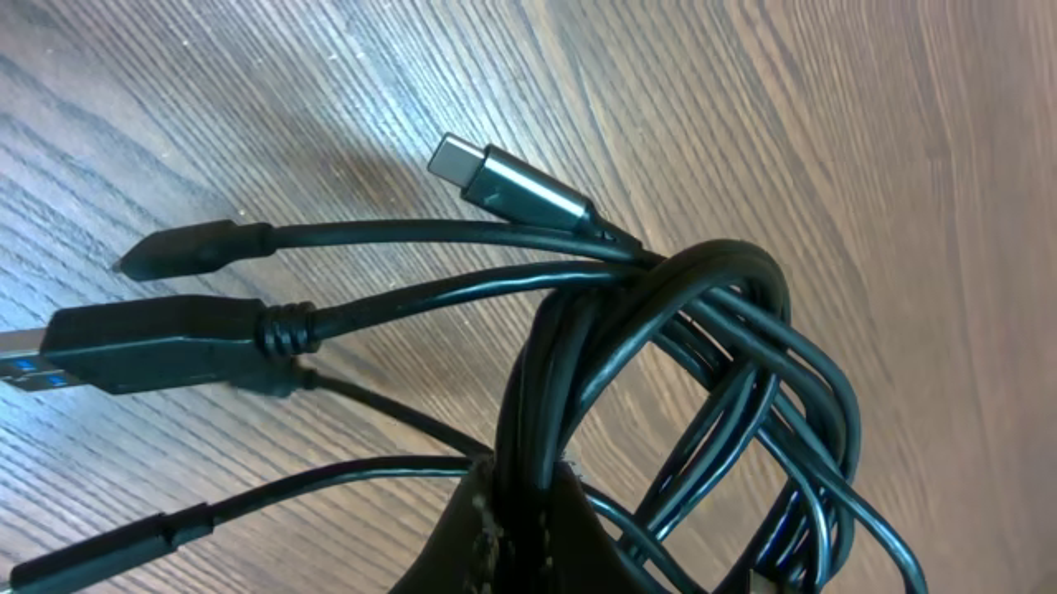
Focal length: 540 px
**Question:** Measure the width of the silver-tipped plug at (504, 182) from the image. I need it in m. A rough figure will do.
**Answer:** My estimate is 0.01 m.

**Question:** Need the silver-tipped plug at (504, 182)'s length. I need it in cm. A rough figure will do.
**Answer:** Somewhere around 3 cm.

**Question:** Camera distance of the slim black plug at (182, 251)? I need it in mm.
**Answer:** Maybe 106 mm.

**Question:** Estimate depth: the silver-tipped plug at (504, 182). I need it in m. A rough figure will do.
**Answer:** Depth: 0.10 m.

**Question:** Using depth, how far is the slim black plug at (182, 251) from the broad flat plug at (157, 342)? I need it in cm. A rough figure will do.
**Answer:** approx 2 cm

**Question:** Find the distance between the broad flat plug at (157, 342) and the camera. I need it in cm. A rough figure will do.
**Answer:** The broad flat plug at (157, 342) sits about 10 cm away.

